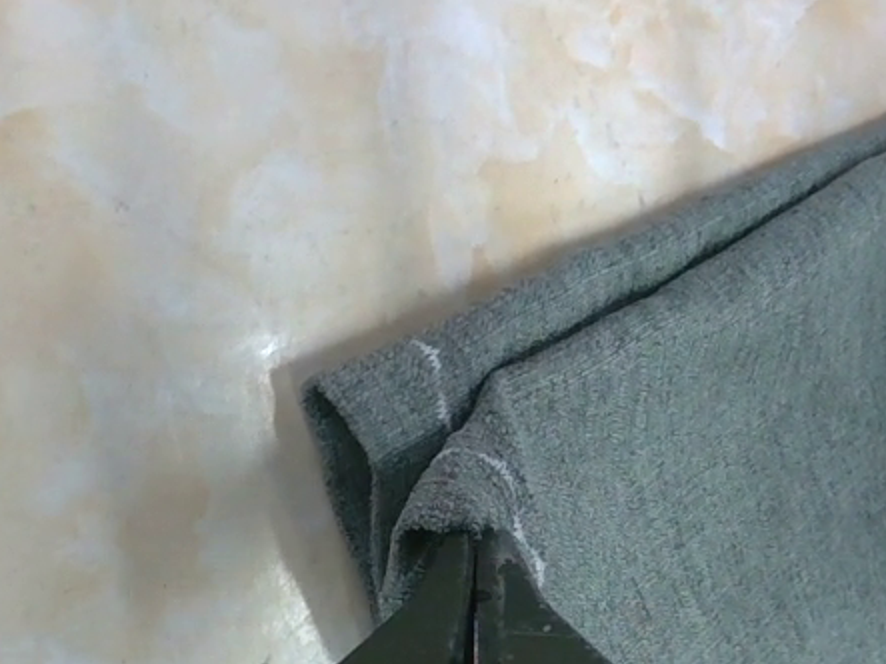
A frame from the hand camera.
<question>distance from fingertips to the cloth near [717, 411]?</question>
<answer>0.099 meters</answer>
